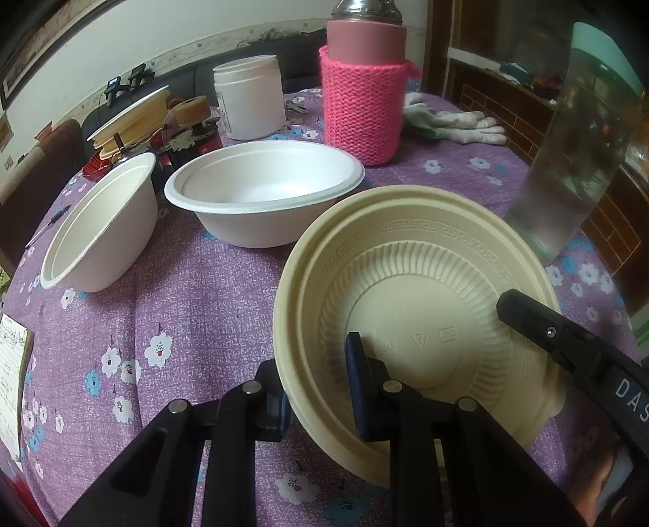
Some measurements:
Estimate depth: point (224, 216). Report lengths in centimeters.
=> 12 centimeters
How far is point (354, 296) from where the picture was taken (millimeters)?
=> 136 millimeters
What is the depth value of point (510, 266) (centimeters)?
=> 11 centimeters
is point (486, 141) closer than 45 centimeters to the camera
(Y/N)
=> Y
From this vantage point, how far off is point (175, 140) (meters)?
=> 0.19 meters
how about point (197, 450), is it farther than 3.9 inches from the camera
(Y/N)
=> N
